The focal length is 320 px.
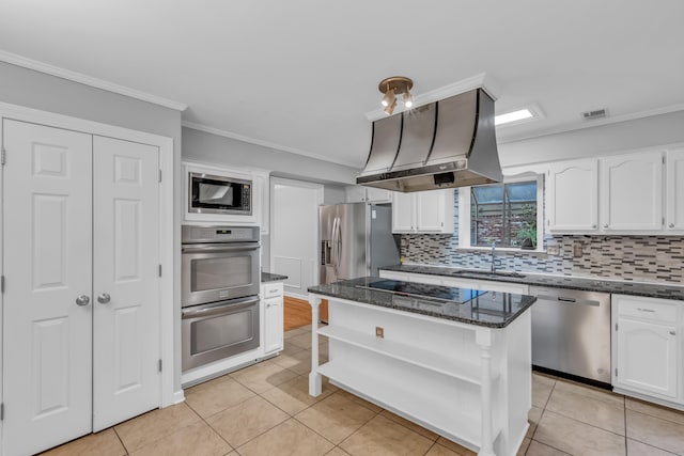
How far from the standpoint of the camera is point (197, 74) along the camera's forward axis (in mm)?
2225

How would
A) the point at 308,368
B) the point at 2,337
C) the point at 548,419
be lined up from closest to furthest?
1. the point at 2,337
2. the point at 548,419
3. the point at 308,368

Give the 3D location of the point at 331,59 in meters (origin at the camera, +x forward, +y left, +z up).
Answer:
(2.03, 0.06, 1.06)

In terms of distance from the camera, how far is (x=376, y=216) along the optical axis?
15.3 ft

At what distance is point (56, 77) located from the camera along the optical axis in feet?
7.03

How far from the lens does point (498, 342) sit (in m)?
1.97

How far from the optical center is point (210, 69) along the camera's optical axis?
217 centimetres

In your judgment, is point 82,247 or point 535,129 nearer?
point 82,247

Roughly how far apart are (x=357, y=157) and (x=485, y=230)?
6.61 ft

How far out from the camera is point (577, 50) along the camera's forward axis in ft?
6.27

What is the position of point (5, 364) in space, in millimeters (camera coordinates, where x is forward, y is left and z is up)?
(1950, 2033, -827)

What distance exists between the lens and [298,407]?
8.51ft

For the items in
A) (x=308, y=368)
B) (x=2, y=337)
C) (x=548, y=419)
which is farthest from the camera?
(x=308, y=368)

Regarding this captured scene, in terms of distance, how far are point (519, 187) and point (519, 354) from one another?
2396 millimetres

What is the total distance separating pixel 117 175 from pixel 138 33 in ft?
3.46

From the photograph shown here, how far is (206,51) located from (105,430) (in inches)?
105

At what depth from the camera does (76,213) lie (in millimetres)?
2188

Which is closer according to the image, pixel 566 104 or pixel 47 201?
pixel 47 201

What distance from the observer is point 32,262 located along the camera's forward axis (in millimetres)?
2041

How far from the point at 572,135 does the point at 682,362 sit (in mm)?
2178

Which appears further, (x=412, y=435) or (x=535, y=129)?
(x=535, y=129)

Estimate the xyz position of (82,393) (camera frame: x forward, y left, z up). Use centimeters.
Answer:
(221, 178, -114)

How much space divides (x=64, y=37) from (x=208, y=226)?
1611mm
